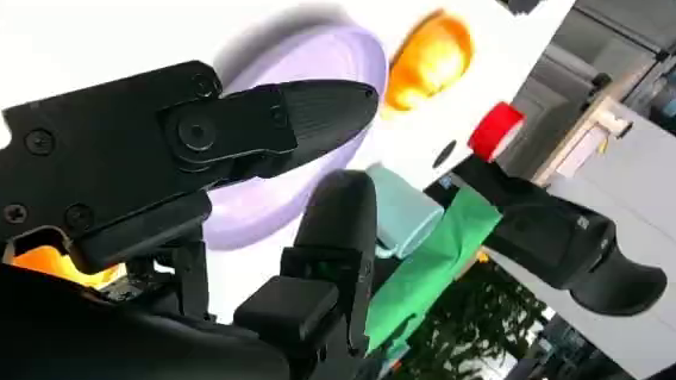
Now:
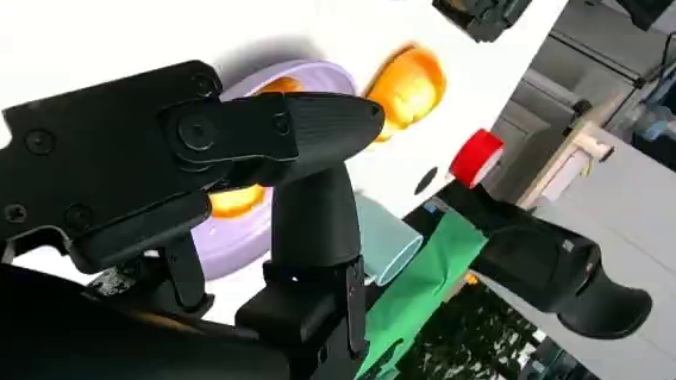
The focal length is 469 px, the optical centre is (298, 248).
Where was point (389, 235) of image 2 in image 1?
[409, 207]
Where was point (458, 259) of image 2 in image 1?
[472, 235]
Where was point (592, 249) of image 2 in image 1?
[607, 226]
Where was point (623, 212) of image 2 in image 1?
[639, 190]
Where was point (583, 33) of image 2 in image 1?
[606, 5]
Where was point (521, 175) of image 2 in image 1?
[536, 152]
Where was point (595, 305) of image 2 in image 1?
[608, 282]
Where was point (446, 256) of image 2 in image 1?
[461, 232]
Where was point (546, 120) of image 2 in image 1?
[564, 95]
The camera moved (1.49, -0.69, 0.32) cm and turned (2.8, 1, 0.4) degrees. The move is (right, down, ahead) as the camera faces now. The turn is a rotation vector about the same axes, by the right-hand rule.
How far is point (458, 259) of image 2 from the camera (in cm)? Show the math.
Match in image 1: (472, 235)
Lens distortion: small
Without the rotation = (472, 235) rotated by (-2.8, -1, -0.4) degrees = (463, 257)
Shift in x = 463 - 458 = 5 px, too small to triangulate
Depth by eye ≈ 118.4 cm
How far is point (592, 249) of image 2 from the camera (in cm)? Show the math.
Match in image 1: (607, 226)
Lens distortion: small
Without the rotation = (607, 226) rotated by (-2.8, -1, -0.4) degrees = (595, 247)
Shift in x = 595 - 592 = 3 px, too small to triangulate
Depth by eye ≈ 144.0 cm
